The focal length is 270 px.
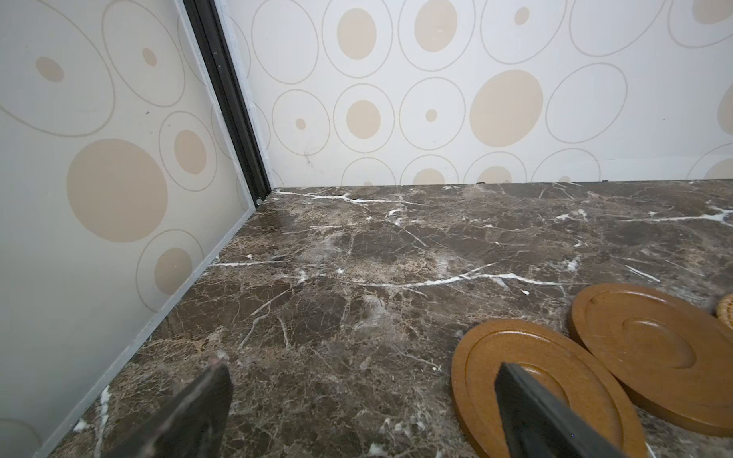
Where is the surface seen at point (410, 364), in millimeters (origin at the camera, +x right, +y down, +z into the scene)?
(35, 101, 214)

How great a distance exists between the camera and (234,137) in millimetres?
457

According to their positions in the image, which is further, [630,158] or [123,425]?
[630,158]

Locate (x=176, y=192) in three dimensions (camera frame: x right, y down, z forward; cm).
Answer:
(-25.6, -4.6, 35.9)

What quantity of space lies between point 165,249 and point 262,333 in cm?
19.7

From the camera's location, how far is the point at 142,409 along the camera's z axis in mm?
206

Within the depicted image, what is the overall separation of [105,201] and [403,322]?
0.324 meters

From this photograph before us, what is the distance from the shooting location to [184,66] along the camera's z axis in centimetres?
37.2

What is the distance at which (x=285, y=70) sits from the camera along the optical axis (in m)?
0.430

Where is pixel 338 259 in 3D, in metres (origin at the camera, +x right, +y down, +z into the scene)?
(-0.033, 0.034, 0.321)

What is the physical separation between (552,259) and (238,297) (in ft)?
1.109

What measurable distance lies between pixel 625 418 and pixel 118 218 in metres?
0.462

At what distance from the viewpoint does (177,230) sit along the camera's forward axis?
1.185ft

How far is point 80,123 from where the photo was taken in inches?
9.97

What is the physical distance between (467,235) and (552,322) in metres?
0.127

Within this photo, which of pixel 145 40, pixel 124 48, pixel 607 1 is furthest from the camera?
pixel 607 1

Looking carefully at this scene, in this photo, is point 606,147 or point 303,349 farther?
point 606,147

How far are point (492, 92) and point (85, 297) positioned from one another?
1.808ft

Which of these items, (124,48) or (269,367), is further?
(124,48)

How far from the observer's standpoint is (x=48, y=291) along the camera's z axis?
0.232 m

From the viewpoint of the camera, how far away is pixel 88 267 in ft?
0.855

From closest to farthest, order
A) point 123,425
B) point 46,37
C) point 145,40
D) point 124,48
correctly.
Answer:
point 123,425, point 46,37, point 124,48, point 145,40

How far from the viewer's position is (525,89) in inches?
15.74
